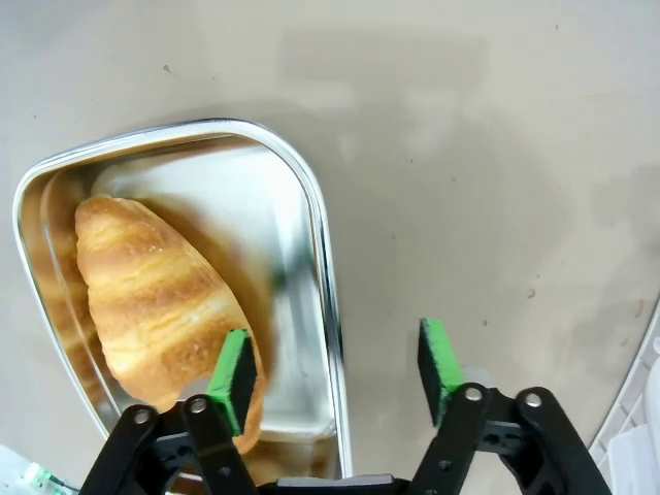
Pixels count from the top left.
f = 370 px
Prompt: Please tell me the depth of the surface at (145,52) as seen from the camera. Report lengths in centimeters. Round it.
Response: 13 centimeters

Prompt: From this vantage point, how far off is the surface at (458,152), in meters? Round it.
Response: 0.14 meters

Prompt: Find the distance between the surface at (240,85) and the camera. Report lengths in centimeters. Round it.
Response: 14 centimeters

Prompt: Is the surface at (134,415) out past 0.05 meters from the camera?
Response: yes

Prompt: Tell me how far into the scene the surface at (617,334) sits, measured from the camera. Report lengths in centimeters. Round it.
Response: 17 centimeters

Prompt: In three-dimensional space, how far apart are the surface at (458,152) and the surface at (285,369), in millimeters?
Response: 135 millimeters

